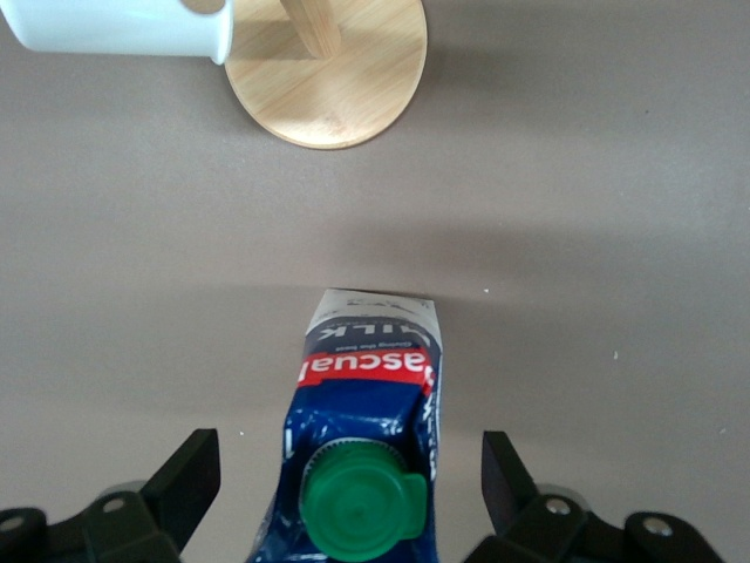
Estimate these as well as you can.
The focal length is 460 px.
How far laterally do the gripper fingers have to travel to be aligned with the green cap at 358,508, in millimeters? It's 5 mm to the right.
